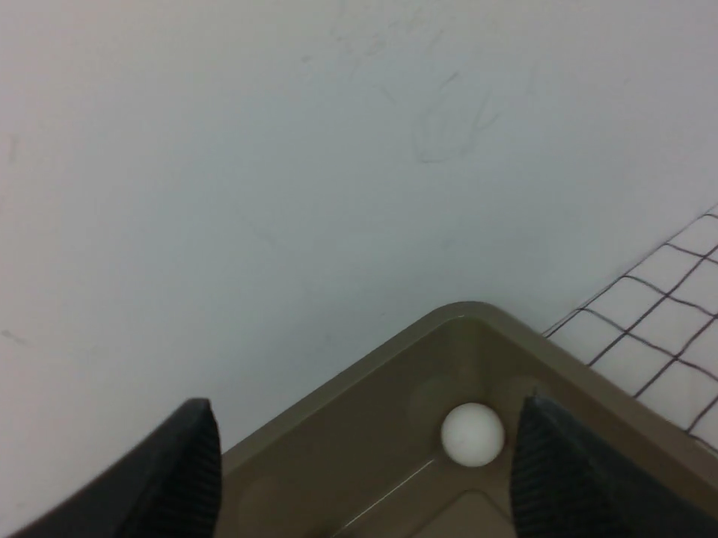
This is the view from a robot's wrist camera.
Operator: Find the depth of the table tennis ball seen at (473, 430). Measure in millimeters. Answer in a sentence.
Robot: The camera is separated from the table tennis ball seen at (473, 430) by 443 millimeters.
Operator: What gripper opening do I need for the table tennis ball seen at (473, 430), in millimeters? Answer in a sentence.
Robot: The real-world width of the table tennis ball seen at (473, 430) is close to 42 millimeters.
